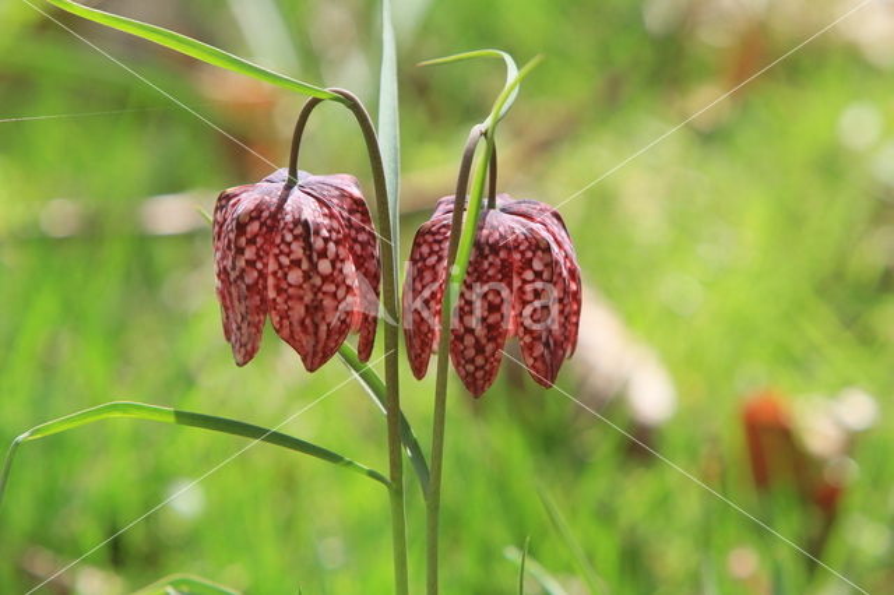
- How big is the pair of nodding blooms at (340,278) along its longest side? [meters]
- 0.078 metres.
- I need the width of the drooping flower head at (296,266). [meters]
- 0.035 metres.
